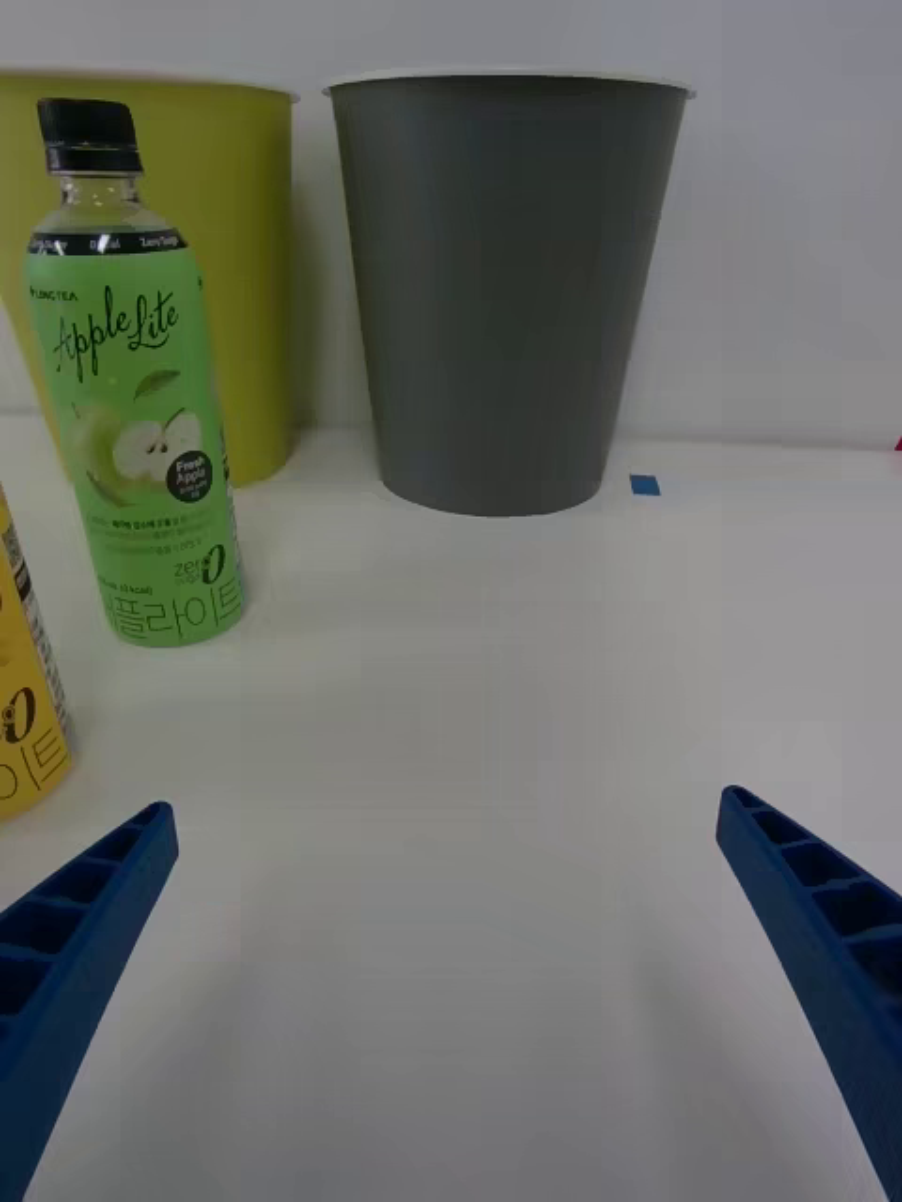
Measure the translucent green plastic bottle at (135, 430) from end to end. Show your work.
Physical span ≈ 20.5 cm
Edge pixels: (88, 101), (166, 644)
Span in pixels = √((166 − 88)² + (644 − 101)²) = 549 px
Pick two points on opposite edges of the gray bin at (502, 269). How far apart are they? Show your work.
Physical span ≈ 23.0 cm
Edge pixels: (509, 74), (509, 515)
Span in pixels = 515 − 74 = 441 px
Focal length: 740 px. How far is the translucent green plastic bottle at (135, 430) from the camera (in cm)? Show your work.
Distance from the camera = focal length × physical span / span in pixels = 740 × 20.5 / 549 = 27.6 cm
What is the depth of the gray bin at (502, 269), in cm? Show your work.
Distance from the camera = focal length × physical span / span in pixels = 740 × 23.0 / 441 = 38.6 cm
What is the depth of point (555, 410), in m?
0.436
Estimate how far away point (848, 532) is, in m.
0.460
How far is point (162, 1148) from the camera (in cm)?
16.3
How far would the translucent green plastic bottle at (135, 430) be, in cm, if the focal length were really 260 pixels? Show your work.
Distance from the camera = focal length × physical span / span in pixels = 260 × 20.5 / 549 = 9.7 cm
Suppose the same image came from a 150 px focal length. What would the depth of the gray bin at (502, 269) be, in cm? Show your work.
Distance from the camera = focal length × physical span / span in pixels = 150 × 23.0 / 441 = 7.8 cm
